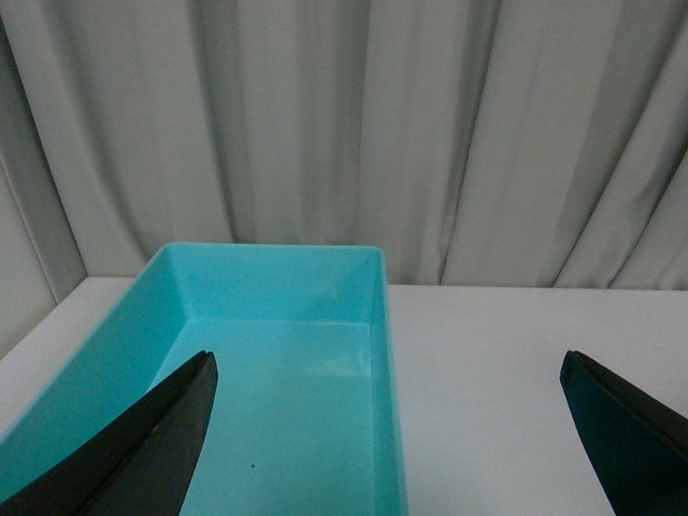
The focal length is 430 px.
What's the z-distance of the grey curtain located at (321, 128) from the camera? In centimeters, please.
47.0cm
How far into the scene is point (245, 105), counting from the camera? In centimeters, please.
44.7cm
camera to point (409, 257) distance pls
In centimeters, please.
56.1cm
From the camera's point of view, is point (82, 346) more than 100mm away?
yes
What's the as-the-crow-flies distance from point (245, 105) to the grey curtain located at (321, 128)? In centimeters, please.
8.4cm
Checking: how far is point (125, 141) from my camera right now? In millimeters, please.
486mm
